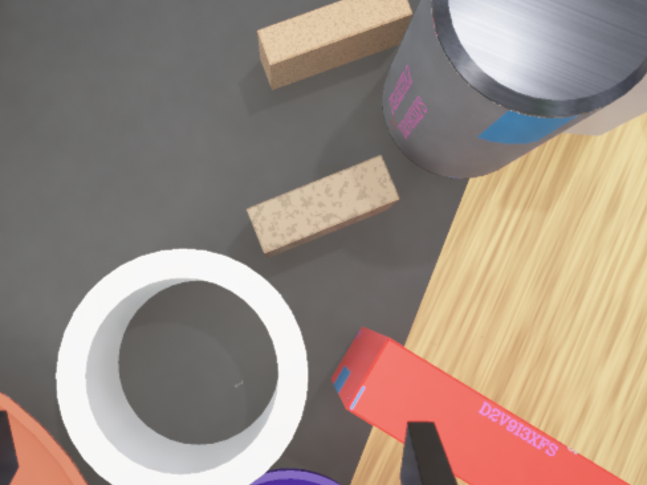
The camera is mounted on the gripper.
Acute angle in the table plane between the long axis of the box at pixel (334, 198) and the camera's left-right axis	22 degrees
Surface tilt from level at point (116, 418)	90 degrees
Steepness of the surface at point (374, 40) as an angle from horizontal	90 degrees
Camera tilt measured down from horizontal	84 degrees
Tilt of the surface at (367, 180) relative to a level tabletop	0 degrees
